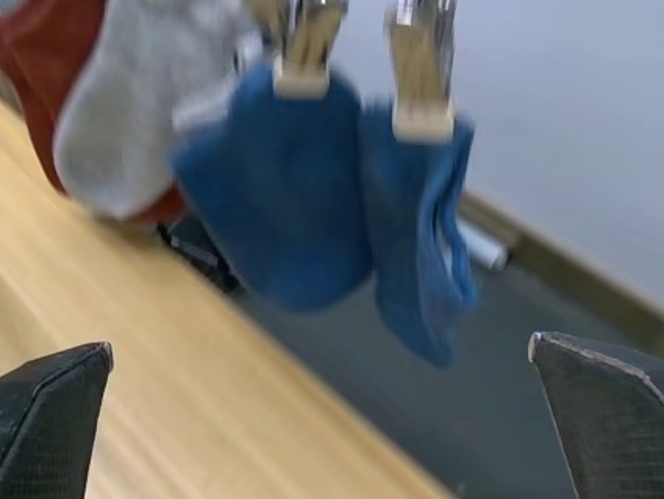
Give me the depth of the surface at column 660, row 394.
Approximately 0.076 metres
Who's closer to the camera, the surface at column 649, row 463 or the surface at column 86, row 308?
The surface at column 649, row 463
Is the surface at column 75, row 272 less than 0.7 metres from the camera?
Yes
